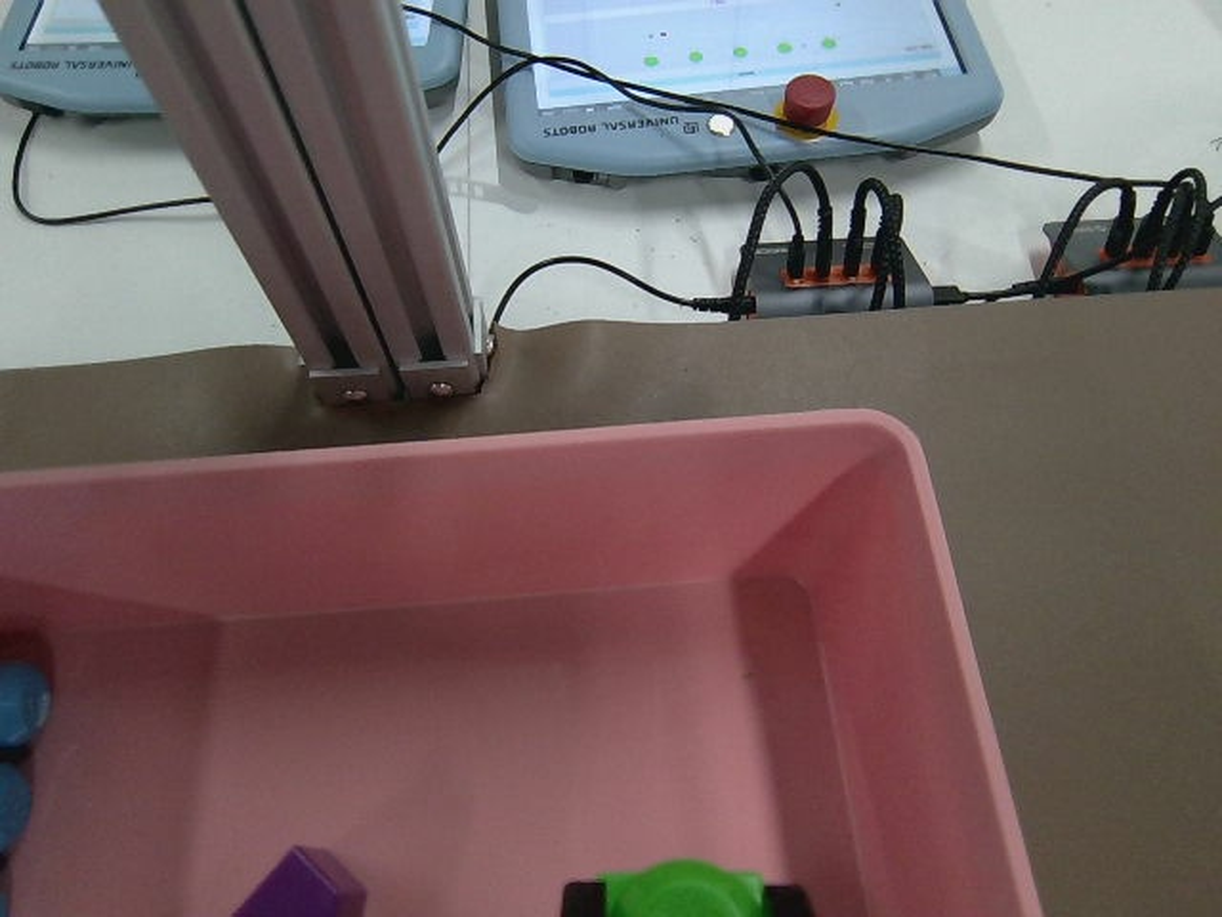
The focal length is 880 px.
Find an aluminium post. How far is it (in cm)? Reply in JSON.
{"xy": [346, 191], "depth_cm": 25.0}
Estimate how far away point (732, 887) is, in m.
0.14
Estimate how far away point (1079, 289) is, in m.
0.47
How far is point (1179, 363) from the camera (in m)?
0.36
